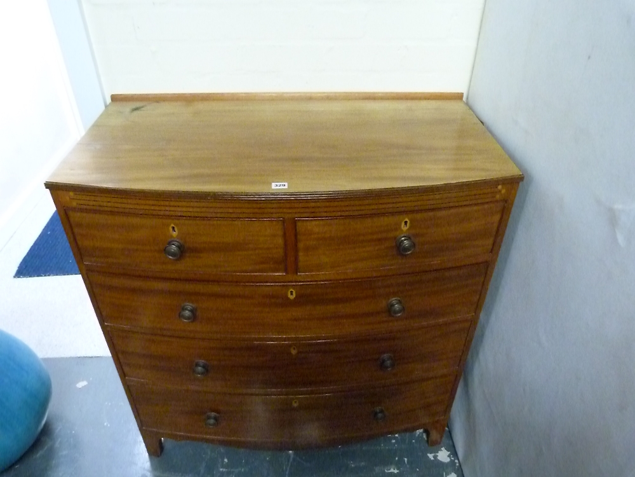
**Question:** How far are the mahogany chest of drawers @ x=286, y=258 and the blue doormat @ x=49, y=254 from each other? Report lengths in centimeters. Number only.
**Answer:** 173.6

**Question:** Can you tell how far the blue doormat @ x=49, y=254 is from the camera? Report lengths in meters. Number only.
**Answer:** 2.923

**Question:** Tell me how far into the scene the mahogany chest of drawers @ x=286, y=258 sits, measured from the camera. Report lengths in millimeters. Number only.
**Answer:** 1553

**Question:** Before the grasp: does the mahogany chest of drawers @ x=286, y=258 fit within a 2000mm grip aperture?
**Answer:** yep

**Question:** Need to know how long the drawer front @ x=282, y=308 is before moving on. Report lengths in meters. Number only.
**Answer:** 0.911

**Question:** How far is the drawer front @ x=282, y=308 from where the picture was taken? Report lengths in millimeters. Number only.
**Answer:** 1651

